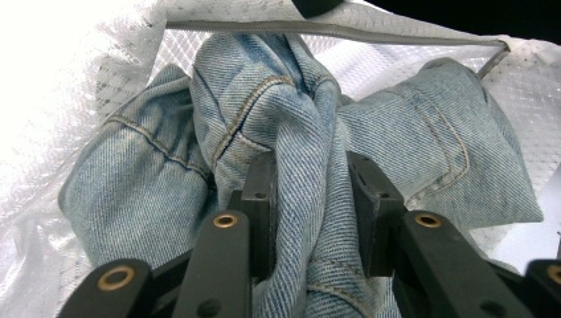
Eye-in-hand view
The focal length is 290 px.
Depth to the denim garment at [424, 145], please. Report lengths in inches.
About 3.9 in.

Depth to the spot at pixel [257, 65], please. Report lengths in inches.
About 3.6 in.

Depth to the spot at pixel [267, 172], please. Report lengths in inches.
About 3.3 in.

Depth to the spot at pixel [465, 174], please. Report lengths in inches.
About 4.1 in.

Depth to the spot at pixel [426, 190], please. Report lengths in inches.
About 4.1 in.

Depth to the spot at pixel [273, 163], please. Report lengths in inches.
About 3.5 in.

